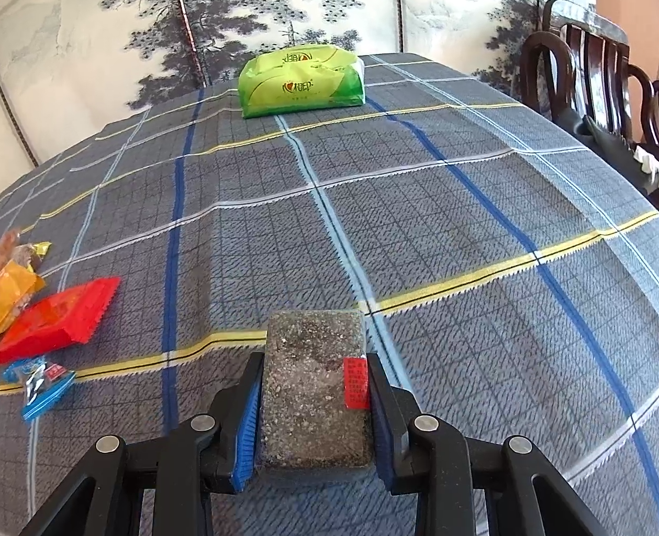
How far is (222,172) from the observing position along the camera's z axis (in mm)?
251

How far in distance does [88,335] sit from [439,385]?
6.85 inches

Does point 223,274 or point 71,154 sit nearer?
point 223,274

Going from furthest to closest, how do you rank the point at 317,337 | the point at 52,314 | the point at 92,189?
the point at 92,189, the point at 52,314, the point at 317,337

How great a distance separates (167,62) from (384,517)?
2.529 feet

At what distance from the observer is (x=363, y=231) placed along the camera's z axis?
18.8cm

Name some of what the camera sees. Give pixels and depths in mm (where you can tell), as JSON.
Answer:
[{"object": "red packet", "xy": [60, 321], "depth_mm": 134}, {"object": "dark speckled bar", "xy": [311, 394], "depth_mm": 95}, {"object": "green pack", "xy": [303, 80], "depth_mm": 297}, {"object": "blue candy", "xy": [42, 384]}]

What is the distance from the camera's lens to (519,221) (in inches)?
7.21

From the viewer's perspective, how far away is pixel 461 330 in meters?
0.139

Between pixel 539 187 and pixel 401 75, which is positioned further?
pixel 401 75

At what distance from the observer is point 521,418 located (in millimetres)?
107

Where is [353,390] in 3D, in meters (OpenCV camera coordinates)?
(0.008, 0.038, 0.096)

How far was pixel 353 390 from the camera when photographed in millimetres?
96

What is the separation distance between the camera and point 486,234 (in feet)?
0.579

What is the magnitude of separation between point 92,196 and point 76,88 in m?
0.496

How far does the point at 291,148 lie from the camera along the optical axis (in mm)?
266

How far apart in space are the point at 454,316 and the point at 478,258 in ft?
0.134

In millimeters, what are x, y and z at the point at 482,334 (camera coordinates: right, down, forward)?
(72, 30, 137)
